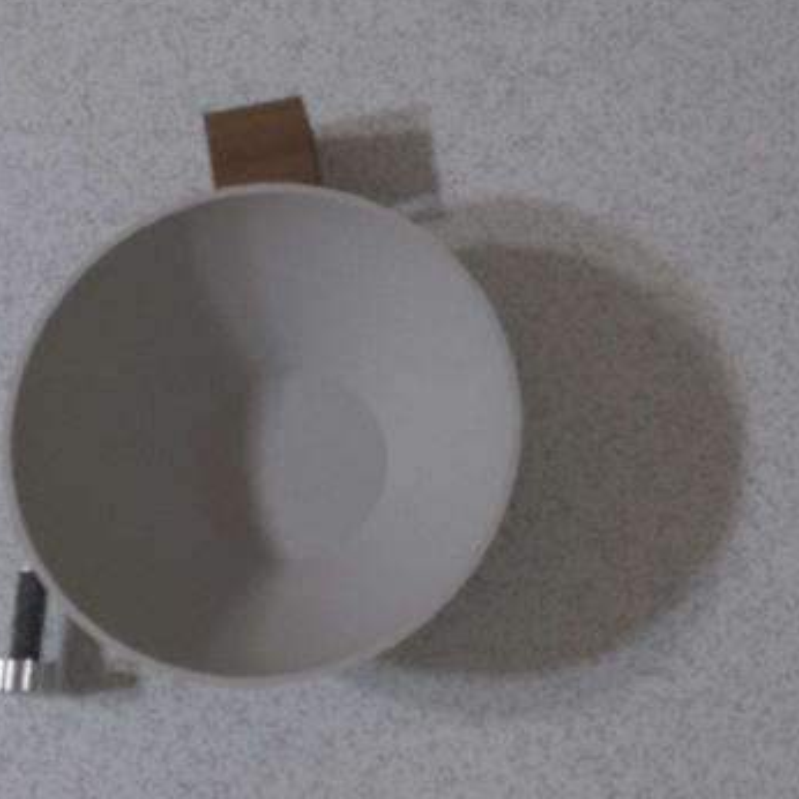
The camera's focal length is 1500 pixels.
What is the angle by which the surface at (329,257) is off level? 54 degrees
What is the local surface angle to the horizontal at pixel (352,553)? 39 degrees
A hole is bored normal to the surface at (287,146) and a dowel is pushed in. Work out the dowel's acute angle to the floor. 90 degrees
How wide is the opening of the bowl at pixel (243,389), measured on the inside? 5.3 inches
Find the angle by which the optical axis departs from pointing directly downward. 16 degrees
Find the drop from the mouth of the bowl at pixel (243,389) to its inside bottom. 2.0 inches
